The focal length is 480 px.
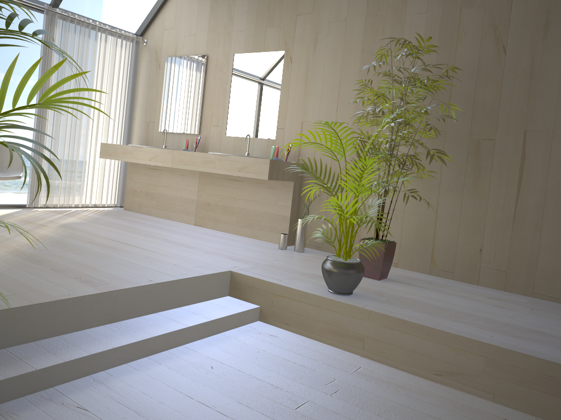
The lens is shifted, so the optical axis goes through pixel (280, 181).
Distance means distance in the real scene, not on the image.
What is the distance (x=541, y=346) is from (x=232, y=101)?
366 cm

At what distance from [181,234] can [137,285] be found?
184 cm

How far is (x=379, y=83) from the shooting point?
412cm

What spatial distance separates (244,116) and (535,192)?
2.78 metres

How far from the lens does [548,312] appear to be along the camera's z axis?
3.01 m

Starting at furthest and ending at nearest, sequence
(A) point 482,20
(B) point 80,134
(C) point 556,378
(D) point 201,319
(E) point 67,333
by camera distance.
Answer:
(B) point 80,134 > (A) point 482,20 > (D) point 201,319 > (E) point 67,333 > (C) point 556,378

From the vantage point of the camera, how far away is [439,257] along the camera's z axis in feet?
12.4

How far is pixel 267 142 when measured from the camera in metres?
4.79

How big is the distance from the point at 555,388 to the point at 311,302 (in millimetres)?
1272

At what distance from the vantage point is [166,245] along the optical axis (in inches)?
153

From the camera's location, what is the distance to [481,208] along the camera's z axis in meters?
3.61

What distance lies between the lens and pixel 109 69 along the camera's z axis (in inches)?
221

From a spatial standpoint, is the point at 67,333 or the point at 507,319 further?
the point at 507,319

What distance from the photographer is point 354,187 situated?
119 inches

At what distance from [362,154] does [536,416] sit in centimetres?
154

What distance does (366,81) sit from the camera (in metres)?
4.19

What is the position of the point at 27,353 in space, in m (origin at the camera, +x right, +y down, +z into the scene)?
(-1.07, 0.73, 2.04)

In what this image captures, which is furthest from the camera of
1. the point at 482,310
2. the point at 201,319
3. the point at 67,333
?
the point at 482,310

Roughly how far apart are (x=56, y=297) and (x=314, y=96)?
9.57 ft

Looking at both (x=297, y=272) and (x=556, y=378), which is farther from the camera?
(x=297, y=272)

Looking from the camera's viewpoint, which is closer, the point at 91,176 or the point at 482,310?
the point at 482,310

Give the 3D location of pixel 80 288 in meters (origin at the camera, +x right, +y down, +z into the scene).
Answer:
(-1.02, 0.55, 2.47)

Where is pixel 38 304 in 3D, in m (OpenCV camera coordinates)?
(-1.08, 0.55, 2.17)
